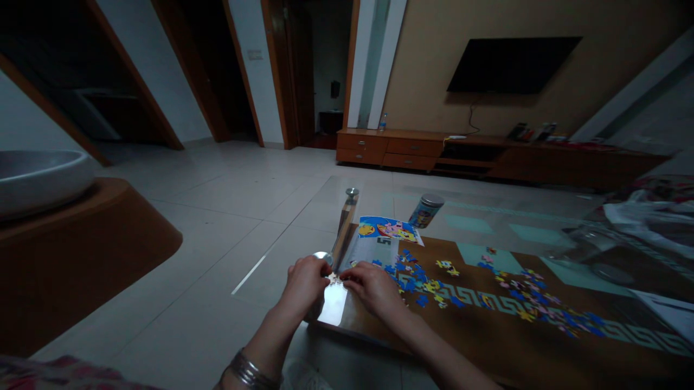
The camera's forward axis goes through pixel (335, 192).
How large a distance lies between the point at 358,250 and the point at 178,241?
2.923 feet

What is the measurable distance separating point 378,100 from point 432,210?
1.733 metres

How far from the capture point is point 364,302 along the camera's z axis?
0.262 metres

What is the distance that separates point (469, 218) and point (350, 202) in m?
0.391

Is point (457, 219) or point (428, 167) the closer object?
point (457, 219)

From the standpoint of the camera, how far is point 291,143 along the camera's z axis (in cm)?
235.3

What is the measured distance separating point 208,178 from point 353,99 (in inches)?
65.26

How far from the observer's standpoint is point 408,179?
1.644 metres

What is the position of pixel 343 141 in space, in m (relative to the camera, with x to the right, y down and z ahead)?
(0.077, -0.648, 1.621)

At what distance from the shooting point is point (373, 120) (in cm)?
170.2

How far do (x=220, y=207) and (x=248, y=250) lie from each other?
1.524 feet

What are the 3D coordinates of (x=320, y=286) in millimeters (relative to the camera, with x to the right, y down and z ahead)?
(-23, 191, 258)

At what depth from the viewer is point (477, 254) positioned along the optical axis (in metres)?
0.398

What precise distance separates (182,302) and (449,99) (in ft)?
7.932

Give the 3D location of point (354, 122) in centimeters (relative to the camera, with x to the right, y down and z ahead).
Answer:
(19.5, -98.4, 179.4)

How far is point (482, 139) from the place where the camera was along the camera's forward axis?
1538 mm

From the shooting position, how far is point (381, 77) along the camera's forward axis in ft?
4.892

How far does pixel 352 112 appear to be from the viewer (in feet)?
5.704

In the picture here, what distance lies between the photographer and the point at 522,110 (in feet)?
4.748
